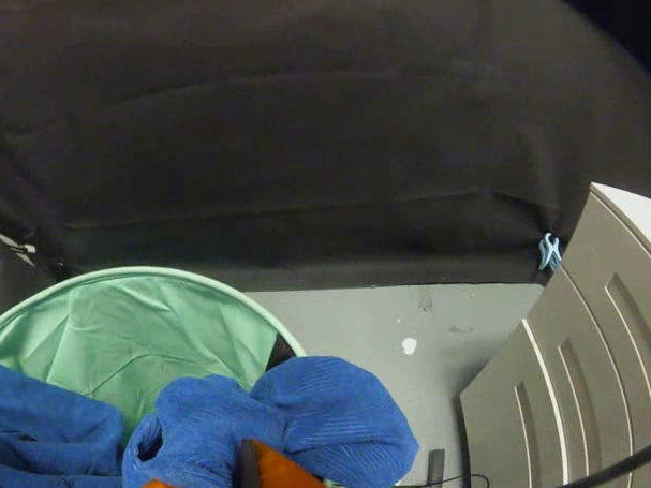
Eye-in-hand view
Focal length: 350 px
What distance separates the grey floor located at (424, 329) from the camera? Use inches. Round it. 41 inches
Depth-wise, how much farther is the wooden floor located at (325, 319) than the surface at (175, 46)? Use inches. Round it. Not visible
